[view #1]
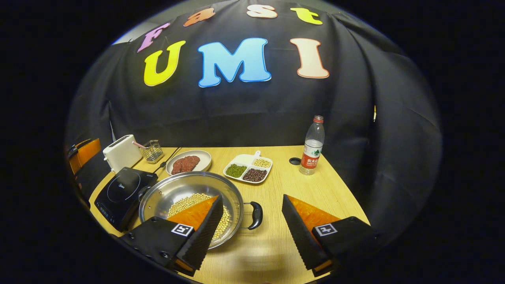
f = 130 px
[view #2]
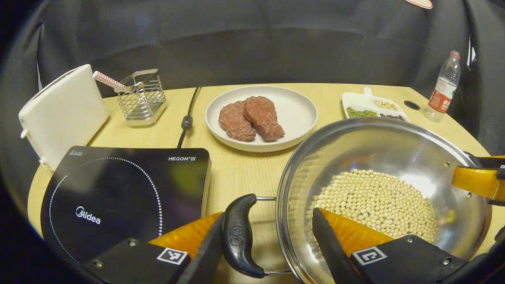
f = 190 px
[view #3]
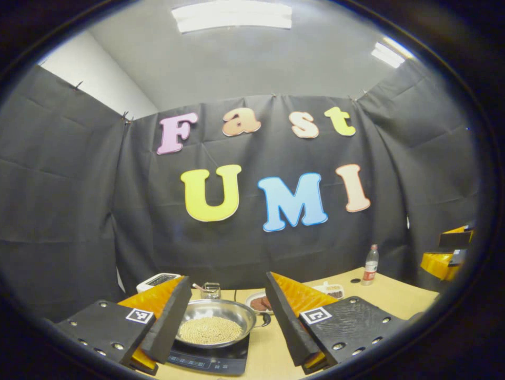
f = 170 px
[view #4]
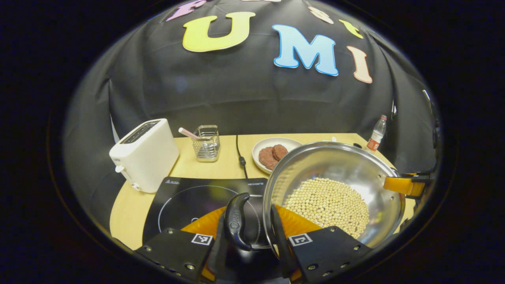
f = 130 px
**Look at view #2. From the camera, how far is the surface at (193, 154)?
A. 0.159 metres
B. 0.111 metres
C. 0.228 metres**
C. 0.228 metres

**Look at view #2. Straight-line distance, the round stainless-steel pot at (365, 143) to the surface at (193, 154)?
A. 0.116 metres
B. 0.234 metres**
B. 0.234 metres

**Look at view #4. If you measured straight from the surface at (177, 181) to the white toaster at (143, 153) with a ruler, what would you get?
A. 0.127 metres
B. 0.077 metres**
A. 0.127 metres

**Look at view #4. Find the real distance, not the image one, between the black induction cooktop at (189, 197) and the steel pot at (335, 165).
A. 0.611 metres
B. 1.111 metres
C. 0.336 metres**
C. 0.336 metres

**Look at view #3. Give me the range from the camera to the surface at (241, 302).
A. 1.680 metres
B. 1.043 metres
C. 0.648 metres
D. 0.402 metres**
C. 0.648 metres

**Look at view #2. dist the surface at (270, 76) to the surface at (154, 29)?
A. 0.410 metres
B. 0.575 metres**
A. 0.410 metres

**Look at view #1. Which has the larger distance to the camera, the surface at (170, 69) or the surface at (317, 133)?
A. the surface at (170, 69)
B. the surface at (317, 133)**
A. the surface at (170, 69)

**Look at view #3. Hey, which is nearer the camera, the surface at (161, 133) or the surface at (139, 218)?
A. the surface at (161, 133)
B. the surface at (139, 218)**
B. the surface at (139, 218)

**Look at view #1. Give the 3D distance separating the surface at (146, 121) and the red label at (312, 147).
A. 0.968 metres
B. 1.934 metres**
A. 0.968 metres

